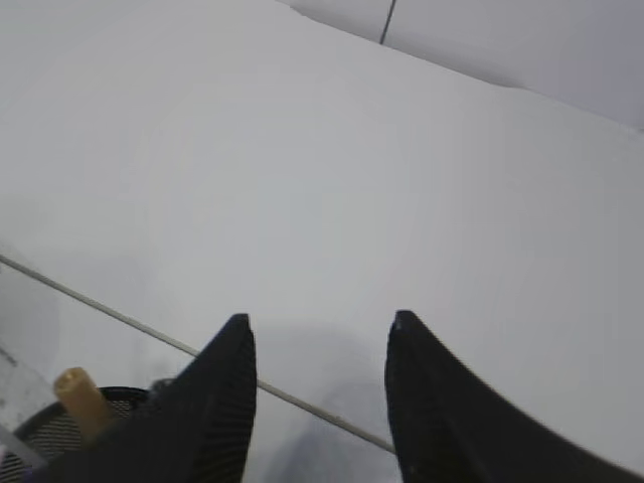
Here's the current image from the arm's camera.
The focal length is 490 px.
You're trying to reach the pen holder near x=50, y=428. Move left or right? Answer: left
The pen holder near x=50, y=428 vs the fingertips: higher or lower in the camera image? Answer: lower
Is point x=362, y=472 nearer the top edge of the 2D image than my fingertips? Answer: no
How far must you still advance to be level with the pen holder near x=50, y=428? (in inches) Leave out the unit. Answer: 1.8
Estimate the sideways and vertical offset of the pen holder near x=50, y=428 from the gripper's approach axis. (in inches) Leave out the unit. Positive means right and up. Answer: (-4.1, -3.1)
